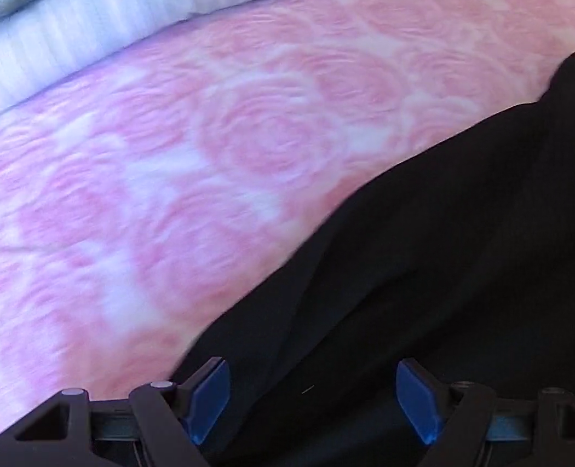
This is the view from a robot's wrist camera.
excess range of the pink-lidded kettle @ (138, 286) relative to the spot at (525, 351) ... no pink-lidded kettle in this image
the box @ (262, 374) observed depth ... not in frame
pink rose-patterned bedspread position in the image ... (158, 181)
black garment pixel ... (459, 269)
